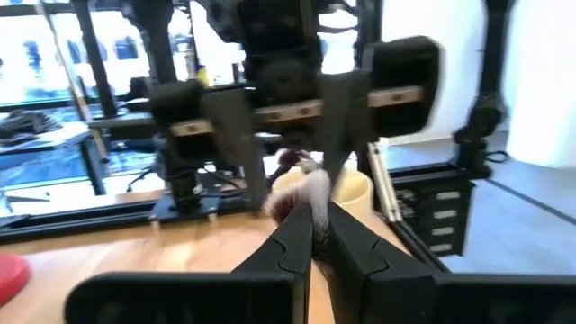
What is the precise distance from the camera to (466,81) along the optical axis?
3127 millimetres

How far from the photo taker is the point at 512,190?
7.323 ft

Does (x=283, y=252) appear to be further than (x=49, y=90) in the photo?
No

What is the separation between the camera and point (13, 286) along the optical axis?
406mm

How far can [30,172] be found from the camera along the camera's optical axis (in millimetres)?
2736

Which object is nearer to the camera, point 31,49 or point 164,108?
point 164,108

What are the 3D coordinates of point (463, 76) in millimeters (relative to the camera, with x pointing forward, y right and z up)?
(3109, 1863, 948)

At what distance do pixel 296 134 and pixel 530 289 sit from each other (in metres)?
0.19

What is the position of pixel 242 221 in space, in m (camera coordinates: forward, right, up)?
(0.546, -0.090, -0.106)

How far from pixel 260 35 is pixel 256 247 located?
35.8 centimetres

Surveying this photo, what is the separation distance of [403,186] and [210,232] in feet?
1.33

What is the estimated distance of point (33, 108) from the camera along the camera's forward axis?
272.1 cm

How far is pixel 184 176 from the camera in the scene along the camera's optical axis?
548 millimetres

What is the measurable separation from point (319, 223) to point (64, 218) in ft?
2.22

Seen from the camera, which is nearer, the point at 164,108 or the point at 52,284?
the point at 164,108

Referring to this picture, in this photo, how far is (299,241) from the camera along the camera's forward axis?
71mm

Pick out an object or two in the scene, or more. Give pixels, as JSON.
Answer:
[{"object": "makeup brush", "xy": [301, 188]}]

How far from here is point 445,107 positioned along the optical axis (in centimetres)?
322.3
